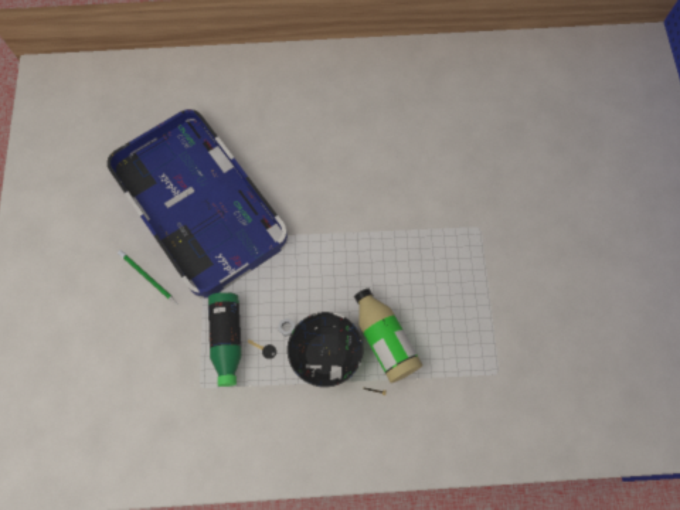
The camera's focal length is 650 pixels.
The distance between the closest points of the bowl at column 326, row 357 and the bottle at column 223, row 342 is 7.6 centimetres.
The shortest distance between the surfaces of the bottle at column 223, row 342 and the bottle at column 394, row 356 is 18.9 centimetres.
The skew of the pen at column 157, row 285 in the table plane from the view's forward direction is 46°.
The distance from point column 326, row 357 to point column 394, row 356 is 12.0 centimetres.
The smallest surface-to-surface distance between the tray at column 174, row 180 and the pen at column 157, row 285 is 3.0 centimetres.
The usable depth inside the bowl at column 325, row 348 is 3.9 centimetres.
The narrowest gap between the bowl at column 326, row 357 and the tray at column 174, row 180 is 13.4 centimetres.
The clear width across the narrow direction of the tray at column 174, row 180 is 17.9 centimetres.
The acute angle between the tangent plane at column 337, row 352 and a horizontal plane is 1°.
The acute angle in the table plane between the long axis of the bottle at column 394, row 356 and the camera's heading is 25°.
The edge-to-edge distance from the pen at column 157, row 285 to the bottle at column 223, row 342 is 5.8 centimetres.
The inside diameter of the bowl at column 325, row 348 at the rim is 11.7 centimetres.
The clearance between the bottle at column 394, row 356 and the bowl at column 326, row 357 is 0.9 centimetres.
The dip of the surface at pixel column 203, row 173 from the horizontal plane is 0°.
